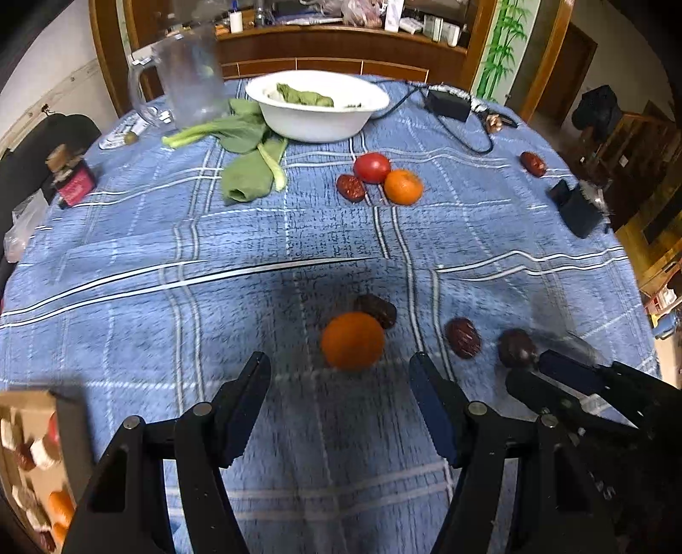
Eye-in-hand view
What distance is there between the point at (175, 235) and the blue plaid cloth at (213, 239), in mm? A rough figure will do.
~37 millimeters.
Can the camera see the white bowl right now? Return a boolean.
True
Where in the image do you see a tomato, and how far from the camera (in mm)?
(371, 167), 207 millimeters
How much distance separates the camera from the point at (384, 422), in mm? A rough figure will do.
~133 millimeters.
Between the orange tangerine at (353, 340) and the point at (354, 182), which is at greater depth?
The point at (354, 182).
